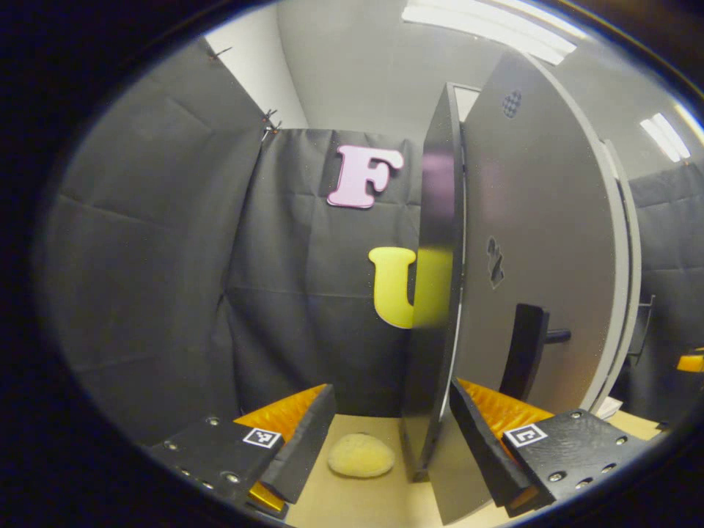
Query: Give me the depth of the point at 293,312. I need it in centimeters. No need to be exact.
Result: Its depth is about 83cm.
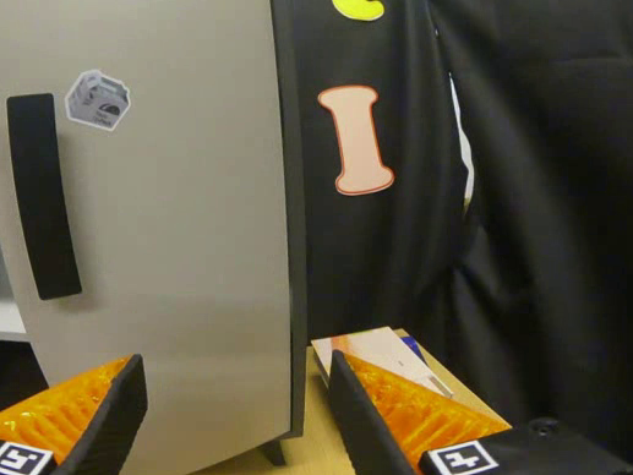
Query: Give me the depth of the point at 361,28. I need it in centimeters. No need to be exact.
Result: Its depth is about 97cm.
